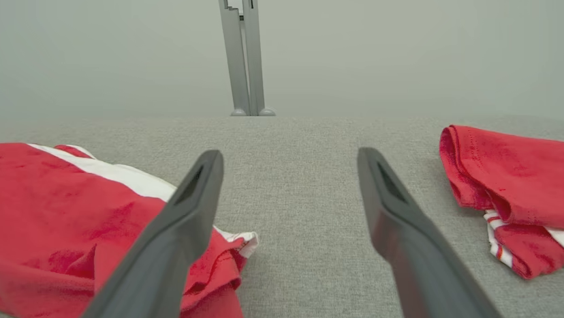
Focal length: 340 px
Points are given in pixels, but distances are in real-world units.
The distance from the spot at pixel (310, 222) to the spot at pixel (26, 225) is 22.8 cm.
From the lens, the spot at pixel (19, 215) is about 26.6 cm away.
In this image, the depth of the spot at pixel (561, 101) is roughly 72.7 cm.
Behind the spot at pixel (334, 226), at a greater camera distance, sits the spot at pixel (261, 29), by 40.3 cm.
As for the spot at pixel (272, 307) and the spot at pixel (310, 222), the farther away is the spot at pixel (310, 222).
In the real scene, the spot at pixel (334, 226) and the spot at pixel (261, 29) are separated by 53.0 cm, point to point.
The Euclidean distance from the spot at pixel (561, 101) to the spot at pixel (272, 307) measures 82.6 cm.
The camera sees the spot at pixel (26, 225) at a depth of 26.2 cm.
